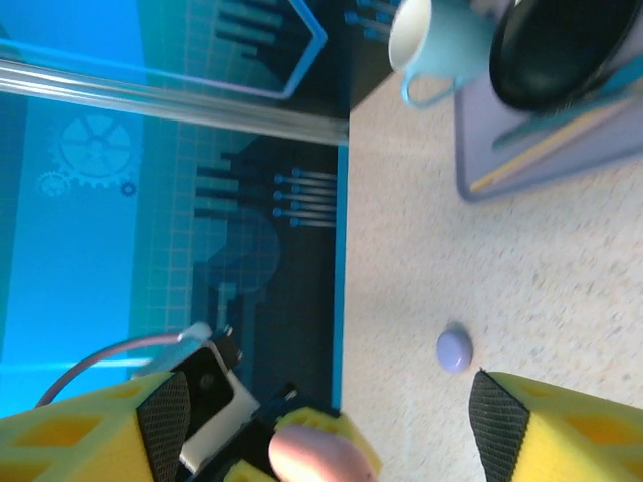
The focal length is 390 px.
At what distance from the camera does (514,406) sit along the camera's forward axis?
0.236 feet

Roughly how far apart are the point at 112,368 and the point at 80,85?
1.717ft

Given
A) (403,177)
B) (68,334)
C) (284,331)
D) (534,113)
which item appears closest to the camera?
(534,113)

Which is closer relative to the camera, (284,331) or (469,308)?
(469,308)

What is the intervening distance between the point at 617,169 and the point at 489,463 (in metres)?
0.32

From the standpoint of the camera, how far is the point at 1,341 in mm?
662

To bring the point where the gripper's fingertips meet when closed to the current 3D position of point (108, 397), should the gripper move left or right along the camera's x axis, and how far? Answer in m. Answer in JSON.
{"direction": "left", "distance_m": 0.043}

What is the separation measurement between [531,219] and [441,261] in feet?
0.48

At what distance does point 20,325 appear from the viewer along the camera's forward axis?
67.4 centimetres

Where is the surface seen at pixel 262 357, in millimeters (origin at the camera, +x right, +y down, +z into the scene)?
(-124, 234, 813)

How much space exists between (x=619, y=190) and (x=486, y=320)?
186mm

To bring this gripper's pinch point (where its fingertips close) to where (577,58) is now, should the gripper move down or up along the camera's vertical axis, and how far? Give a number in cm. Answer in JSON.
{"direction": "up", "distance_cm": 19.7}

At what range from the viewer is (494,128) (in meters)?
0.43

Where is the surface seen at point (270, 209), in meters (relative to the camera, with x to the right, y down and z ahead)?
(-0.112, -0.077, 0.847)

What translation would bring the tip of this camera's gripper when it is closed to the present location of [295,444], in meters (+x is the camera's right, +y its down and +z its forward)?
(-0.013, 0.050, 0.074)

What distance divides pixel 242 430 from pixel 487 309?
31.3cm

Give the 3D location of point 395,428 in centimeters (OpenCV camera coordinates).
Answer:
(11.0, 27.7, 59.2)

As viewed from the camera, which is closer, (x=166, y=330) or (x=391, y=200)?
(x=391, y=200)

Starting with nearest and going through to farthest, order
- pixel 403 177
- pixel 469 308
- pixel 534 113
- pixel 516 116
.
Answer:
pixel 534 113, pixel 516 116, pixel 469 308, pixel 403 177

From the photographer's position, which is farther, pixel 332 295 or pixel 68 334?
pixel 332 295

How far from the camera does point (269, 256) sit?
32.97 inches

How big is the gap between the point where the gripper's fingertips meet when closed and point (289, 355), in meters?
0.77

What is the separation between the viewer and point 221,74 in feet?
2.31

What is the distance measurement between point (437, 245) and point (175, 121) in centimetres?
58.3

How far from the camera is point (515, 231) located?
40.5 centimetres

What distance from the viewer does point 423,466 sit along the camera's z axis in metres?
0.52

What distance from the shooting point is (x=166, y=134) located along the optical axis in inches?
30.93
